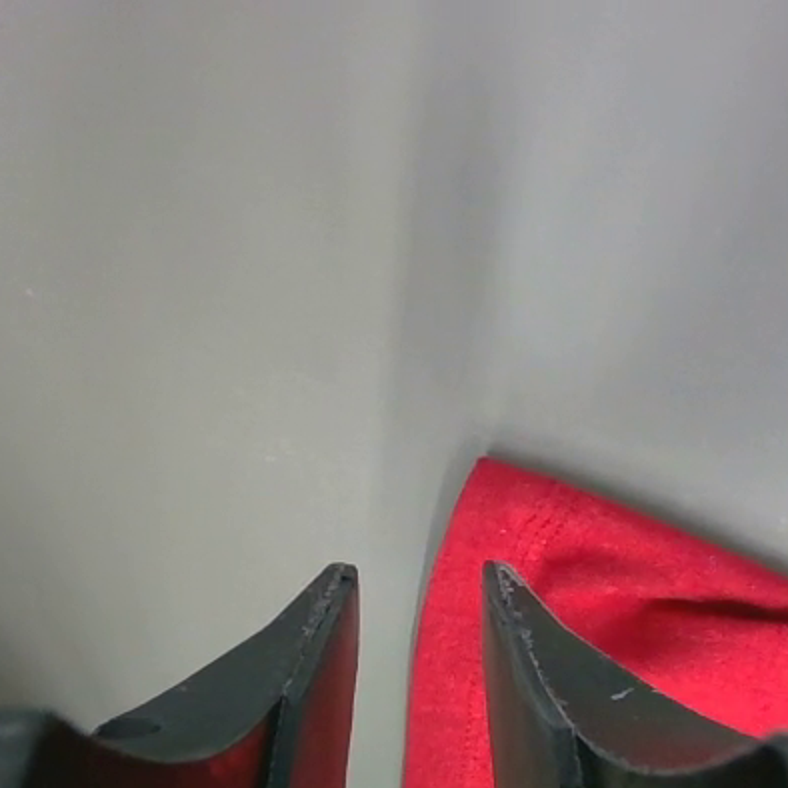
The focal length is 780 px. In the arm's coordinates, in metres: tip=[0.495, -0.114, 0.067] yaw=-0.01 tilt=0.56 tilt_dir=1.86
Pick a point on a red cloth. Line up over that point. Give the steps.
Red cloth: at (755, 649)
Going straight down, the gripper lands at: (451, 501)
Gap right in the image ≈ 0.072 m
Gap up in the image ≈ -0.029 m
Image right, in the arm's axes = (cos(yaw), sin(yaw)) = (cos(-0.01), sin(-0.01)) = (1.000, -0.010)
Image up, in the arm's axes = (-sin(yaw), cos(yaw)) = (0.010, 1.000)
Move = gap right × image right + gap up × image up = 0.072 × (1.000, -0.010) + (-0.029) × (0.010, 1.000) = (0.072, -0.030) m
Target = tip + move = (0.495, -0.114) + (0.072, -0.030) = (0.567, -0.144) m
Distance to move = √(0.072² + (-0.030)²) = 0.078 m
Lined up before moving (within 0.02 m)? 0.078 ≥ 0.02, so no
